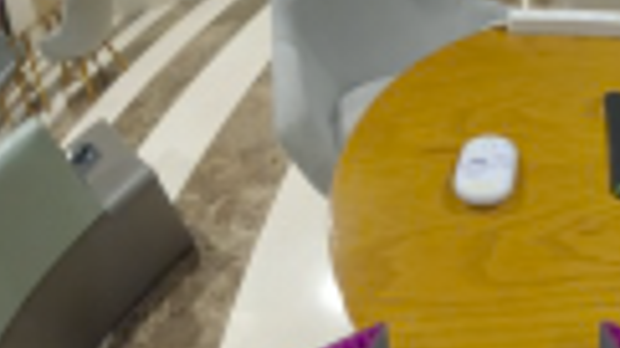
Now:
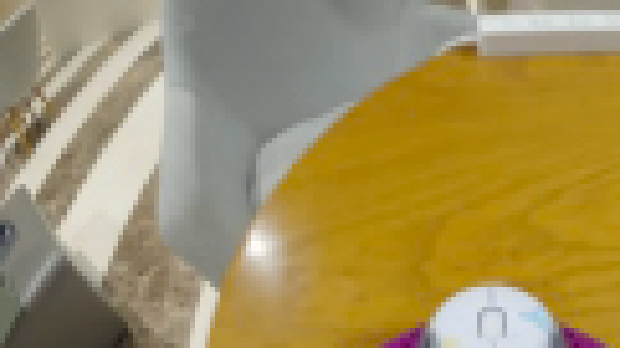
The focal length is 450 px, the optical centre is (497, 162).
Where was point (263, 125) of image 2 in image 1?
[346, 78]
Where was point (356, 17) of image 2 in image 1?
[425, 3]
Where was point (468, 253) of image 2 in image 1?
[485, 122]
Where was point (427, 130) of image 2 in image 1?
[472, 69]
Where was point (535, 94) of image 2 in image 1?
[538, 56]
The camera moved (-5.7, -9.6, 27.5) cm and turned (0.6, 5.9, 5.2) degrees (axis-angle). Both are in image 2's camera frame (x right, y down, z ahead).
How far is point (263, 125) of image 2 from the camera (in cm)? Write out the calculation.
Same point in image 1: (346, 78)
Lens distortion: too large to triangulate
Depth: about 87.8 cm
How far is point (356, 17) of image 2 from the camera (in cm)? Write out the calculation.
Same point in image 1: (425, 3)
Lens distortion: too large to triangulate
Depth: about 95.0 cm
